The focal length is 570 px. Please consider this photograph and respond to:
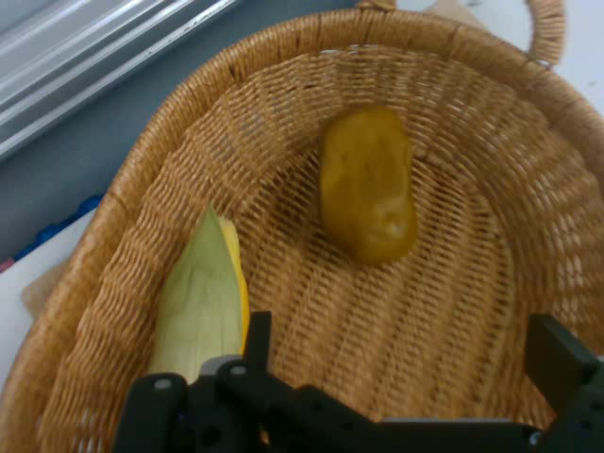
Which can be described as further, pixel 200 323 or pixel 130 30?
pixel 130 30

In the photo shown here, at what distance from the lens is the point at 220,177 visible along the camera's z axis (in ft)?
1.137

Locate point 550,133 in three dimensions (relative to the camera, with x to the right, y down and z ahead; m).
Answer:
(0.140, -0.052, 0.325)

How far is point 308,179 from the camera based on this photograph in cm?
36.1

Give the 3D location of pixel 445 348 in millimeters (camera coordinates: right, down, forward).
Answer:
(81, 70, 325)

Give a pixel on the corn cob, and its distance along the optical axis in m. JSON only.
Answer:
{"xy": [203, 301], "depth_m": 0.282}

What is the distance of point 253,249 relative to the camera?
34.4 cm

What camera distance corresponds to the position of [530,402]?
31.3cm

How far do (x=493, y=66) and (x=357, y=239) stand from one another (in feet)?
0.417

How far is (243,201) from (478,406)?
0.588 ft

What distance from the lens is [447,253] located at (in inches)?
13.53

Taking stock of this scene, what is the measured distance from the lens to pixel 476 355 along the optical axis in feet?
1.060

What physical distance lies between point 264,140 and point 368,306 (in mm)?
122

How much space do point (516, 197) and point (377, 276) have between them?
95 millimetres

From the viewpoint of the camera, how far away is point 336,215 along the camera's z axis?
1.066ft

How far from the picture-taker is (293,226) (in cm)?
34.9
